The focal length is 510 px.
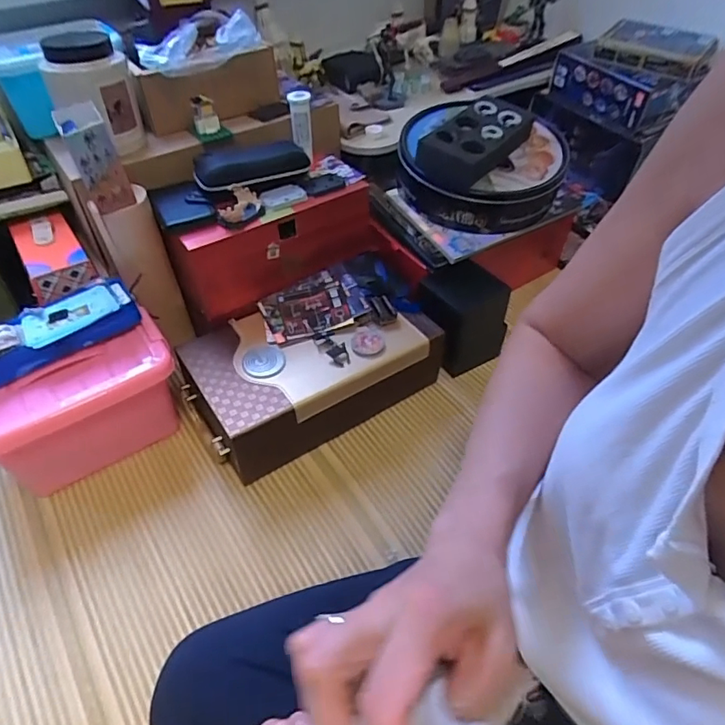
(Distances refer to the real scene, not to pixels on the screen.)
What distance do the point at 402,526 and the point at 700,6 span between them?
129.8 cm

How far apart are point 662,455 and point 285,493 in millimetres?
523

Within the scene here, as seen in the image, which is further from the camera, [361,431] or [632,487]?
[361,431]

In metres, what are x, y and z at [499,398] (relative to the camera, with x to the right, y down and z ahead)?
(0.101, 0.027, 0.385)

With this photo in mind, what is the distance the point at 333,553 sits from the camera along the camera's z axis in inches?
25.65

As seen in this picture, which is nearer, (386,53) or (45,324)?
(45,324)

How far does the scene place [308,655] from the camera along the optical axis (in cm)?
21.1

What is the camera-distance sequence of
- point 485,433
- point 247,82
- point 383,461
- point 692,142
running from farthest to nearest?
point 247,82, point 383,461, point 485,433, point 692,142

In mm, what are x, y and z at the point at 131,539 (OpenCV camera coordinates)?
(-298, 228, 640)

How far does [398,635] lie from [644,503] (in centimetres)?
13.7

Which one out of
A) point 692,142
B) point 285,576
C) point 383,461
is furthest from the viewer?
point 383,461

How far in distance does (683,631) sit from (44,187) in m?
0.92

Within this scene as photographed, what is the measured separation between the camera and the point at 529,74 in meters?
1.03

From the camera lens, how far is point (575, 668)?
31.5cm

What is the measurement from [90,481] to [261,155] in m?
0.51

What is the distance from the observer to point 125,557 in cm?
62.6

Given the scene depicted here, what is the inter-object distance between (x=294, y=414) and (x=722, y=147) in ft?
1.69

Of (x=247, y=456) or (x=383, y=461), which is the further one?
(x=383, y=461)

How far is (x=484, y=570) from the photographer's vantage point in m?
0.27

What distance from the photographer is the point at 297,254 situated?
766 mm

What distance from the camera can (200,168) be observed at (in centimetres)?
73.5

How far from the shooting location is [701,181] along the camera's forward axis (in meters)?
0.26

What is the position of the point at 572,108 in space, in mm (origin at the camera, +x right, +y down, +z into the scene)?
(393, -476, 994)
